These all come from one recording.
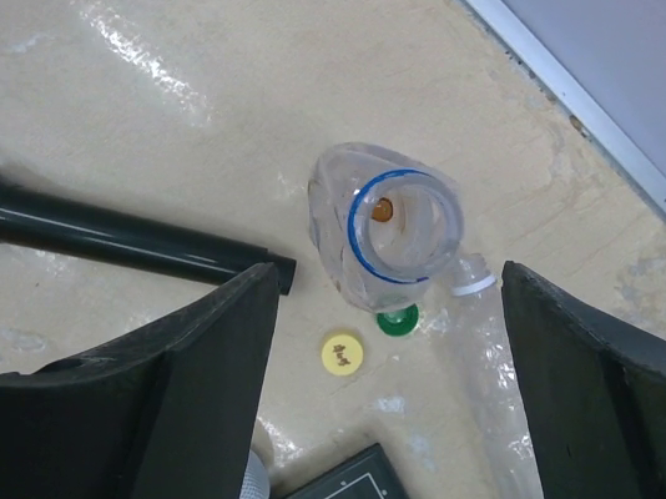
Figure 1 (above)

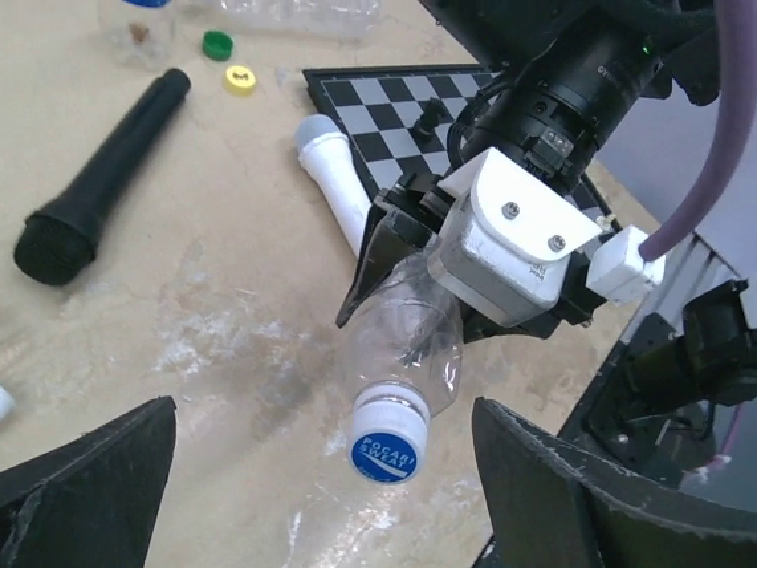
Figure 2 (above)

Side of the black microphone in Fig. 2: left.
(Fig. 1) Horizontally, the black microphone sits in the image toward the left.
